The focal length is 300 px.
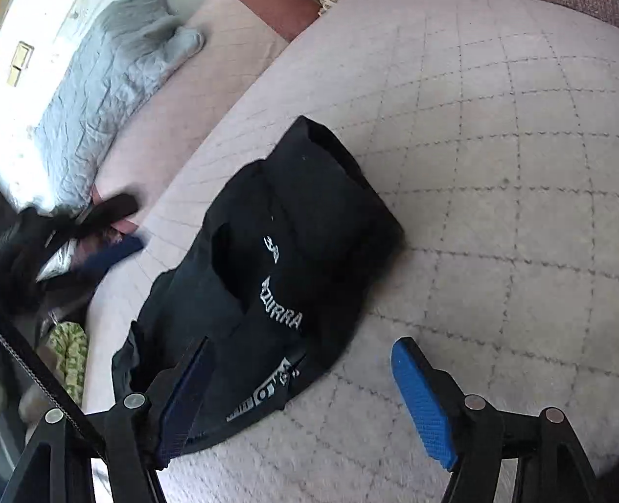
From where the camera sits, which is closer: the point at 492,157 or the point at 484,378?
the point at 484,378

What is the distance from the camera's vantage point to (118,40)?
0.45 metres

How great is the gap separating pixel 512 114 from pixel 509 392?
5.94 inches

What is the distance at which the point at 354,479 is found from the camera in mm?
119

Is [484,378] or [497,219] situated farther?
[497,219]

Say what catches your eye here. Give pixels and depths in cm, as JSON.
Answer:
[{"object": "quilted sofa cushion", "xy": [526, 143], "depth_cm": 12.7}]

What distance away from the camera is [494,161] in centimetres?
13.8

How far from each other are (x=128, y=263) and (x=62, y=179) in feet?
1.19

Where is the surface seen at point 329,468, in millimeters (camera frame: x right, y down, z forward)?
(11, 114, 131)

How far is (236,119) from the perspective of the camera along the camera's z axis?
0.47 m

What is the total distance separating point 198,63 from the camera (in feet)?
1.69

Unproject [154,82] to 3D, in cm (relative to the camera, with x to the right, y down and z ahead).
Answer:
(-33.0, -36.6, 51.5)

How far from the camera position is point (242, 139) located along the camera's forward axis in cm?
40.2

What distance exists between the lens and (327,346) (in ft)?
0.52

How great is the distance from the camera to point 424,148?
0.579 feet

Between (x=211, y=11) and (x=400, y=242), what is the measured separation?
25.11 inches

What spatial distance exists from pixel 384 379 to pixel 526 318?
0.242 ft

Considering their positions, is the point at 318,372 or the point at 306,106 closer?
the point at 318,372
